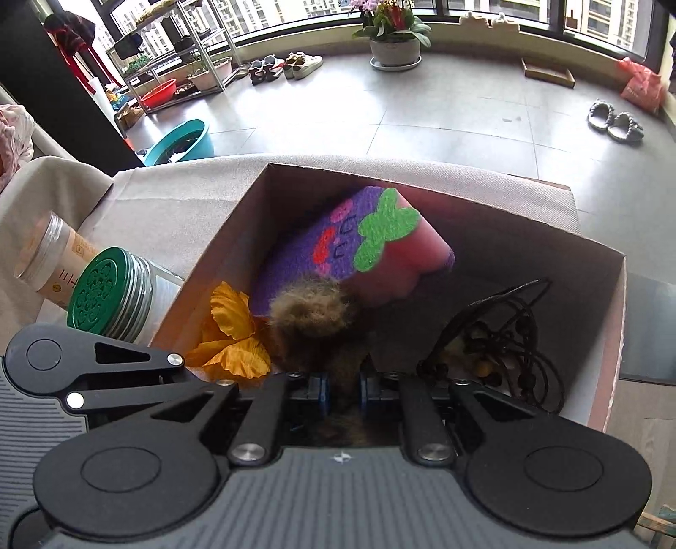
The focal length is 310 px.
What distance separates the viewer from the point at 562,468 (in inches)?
1.79

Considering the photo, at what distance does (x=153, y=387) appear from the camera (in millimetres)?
122

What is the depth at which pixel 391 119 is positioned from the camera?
1.134m

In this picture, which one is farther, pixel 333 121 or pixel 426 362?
pixel 333 121

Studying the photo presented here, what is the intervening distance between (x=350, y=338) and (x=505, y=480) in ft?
0.269

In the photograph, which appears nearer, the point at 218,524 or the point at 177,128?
the point at 218,524

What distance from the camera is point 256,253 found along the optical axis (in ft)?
0.679

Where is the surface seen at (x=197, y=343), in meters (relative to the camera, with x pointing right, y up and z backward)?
(-0.091, -0.038, -0.179)

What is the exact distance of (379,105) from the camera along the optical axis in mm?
1199

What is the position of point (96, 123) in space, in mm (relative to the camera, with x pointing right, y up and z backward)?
(-816, 532, -697)

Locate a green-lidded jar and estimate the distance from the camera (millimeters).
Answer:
(114, 292), 152 millimeters

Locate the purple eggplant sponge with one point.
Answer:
[338,237]

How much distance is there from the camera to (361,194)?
0.555ft

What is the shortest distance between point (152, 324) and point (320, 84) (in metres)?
1.654

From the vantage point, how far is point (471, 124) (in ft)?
3.379

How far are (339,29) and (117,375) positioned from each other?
2.072 metres

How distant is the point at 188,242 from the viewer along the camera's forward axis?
275mm

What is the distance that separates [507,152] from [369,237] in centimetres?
106.3

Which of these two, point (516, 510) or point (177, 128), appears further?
point (177, 128)

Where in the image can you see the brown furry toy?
(315,315)

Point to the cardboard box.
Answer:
[609, 338]
